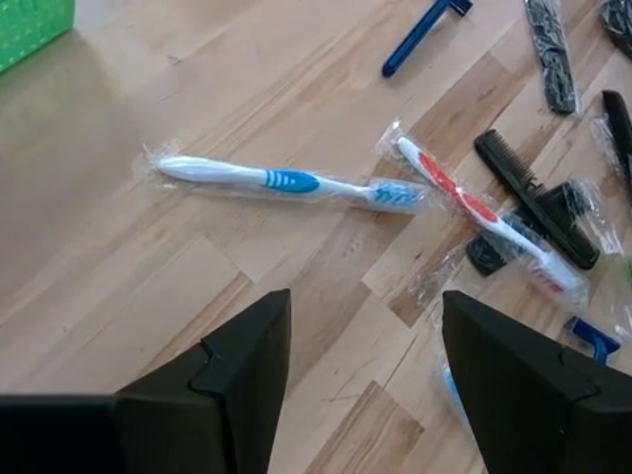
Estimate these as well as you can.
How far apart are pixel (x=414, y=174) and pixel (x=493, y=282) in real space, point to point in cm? roughly 9.3 cm
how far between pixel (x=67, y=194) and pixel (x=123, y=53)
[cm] roughly 9.6 cm
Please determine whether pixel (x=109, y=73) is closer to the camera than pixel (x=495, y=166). yes
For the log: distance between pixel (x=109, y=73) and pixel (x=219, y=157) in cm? roughly 8.2 cm
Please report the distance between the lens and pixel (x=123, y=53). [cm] roughly 26.5 cm
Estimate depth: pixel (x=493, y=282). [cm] roughly 29.2 cm
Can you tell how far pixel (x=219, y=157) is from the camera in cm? roughly 26.3 cm
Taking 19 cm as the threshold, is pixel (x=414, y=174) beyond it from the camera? yes
